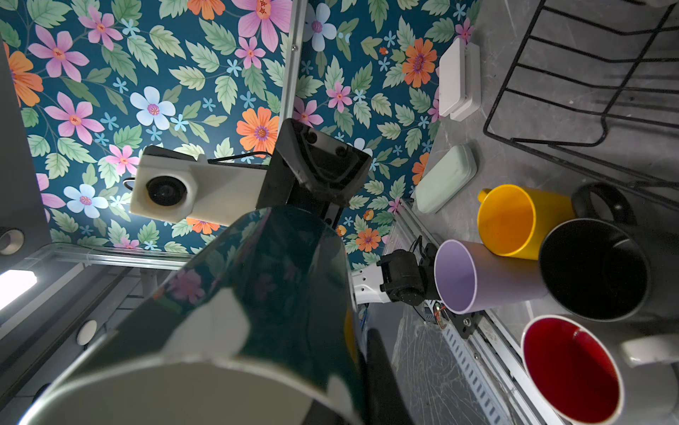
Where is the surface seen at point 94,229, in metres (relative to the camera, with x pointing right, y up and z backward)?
(-0.706, -0.062, -0.643)

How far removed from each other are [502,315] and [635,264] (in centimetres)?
18.4

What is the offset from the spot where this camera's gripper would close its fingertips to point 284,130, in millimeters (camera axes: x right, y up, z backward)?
(-44, 95, -57)

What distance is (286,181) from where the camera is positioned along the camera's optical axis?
175 millimetres

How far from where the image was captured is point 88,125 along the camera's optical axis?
21.62 inches

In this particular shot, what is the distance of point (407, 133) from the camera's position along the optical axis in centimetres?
69.3

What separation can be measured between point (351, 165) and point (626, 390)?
26.3cm

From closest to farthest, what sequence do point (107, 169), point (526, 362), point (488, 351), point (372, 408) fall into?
point (372, 408)
point (526, 362)
point (488, 351)
point (107, 169)

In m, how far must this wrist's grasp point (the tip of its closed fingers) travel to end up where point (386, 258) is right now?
0.376

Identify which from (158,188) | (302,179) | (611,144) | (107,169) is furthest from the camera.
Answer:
(107,169)

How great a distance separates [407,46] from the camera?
601 mm

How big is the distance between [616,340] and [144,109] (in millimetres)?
856

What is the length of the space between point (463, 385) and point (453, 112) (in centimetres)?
50.1

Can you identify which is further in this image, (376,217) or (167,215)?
(376,217)

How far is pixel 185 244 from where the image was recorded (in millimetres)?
704

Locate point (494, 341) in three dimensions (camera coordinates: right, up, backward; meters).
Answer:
(0.223, -0.206, -0.382)

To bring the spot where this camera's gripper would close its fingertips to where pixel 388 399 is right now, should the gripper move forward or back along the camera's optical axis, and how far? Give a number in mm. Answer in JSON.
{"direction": "back", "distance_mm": 31}

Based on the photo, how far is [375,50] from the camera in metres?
0.593

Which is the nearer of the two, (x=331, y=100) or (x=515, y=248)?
(x=515, y=248)

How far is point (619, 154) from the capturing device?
26.5 cm

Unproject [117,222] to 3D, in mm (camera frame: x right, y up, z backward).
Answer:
(-647, -44, -645)

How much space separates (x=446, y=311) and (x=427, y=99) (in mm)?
510

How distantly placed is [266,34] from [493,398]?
78.2 centimetres

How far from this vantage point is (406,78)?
0.631 metres

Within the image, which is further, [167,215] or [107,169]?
[107,169]

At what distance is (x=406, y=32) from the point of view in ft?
1.927

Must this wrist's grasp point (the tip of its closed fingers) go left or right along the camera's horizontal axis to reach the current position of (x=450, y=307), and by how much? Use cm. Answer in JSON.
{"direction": "right", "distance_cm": 12.5}
